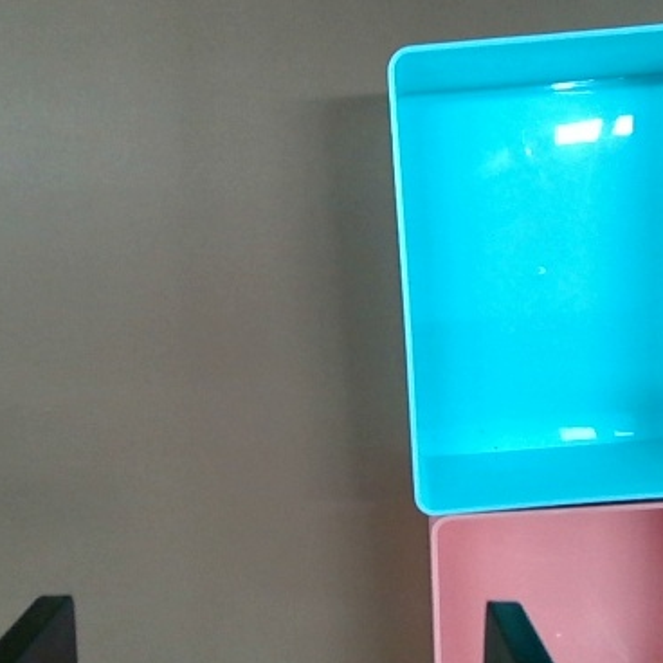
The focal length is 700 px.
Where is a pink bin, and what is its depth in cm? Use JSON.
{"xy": [638, 593], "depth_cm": 61.9}
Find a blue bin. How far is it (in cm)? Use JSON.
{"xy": [577, 170], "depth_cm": 55.8}
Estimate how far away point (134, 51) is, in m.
0.549
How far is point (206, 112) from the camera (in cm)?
55.6
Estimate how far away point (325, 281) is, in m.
0.578
